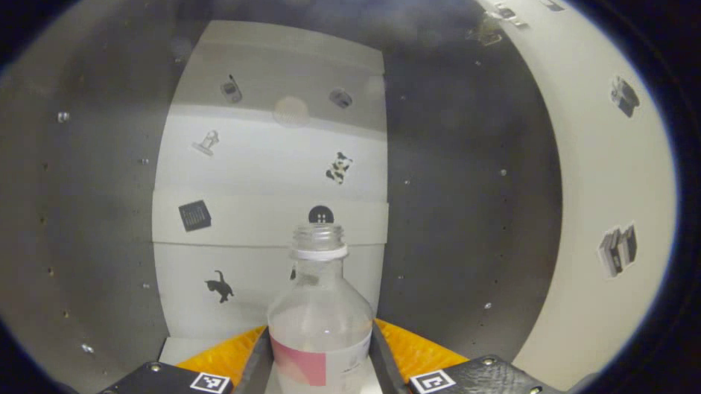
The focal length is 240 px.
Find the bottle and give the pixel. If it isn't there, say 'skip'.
(x=320, y=350)
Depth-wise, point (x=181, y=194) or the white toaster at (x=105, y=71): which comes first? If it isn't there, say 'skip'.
skip
